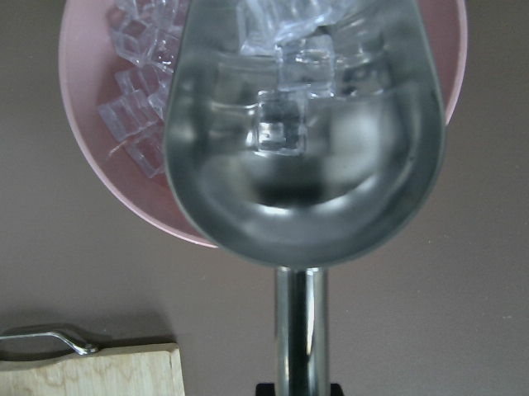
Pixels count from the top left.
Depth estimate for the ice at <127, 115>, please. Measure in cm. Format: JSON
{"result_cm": 21.9}
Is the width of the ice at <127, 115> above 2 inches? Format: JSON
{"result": false}
